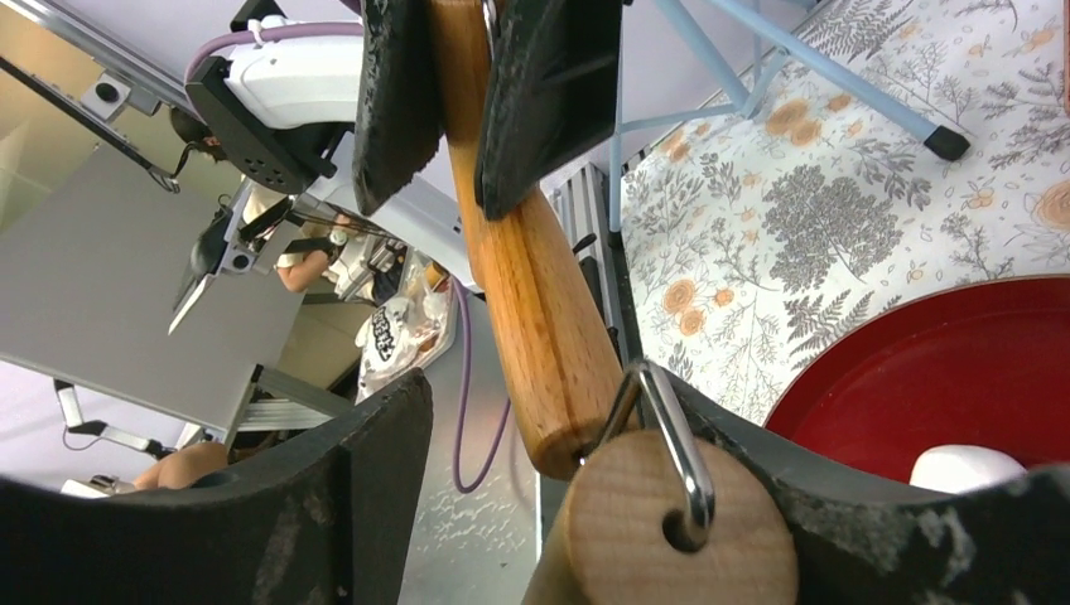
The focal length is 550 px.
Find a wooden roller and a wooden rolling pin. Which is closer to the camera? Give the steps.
Wooden roller: at (611, 561), depth ≈ 6.2 cm
Wooden rolling pin: at (555, 347), depth ≈ 11.1 cm
Compare the depths: 6.2 < 11.1
Closer: wooden roller
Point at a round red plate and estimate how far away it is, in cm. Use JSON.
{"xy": [949, 374], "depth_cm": 34.1}
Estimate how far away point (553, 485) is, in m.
0.561
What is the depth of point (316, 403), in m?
2.392
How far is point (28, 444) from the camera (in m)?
2.395
